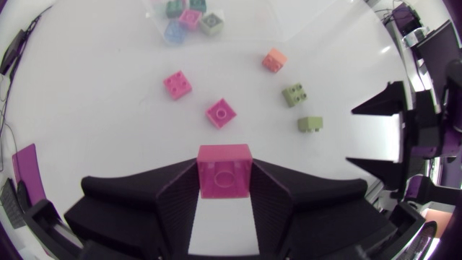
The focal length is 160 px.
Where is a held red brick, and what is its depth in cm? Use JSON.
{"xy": [224, 166], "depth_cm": 9.2}
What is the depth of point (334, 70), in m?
0.28
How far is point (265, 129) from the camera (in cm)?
24.4
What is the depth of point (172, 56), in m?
0.25
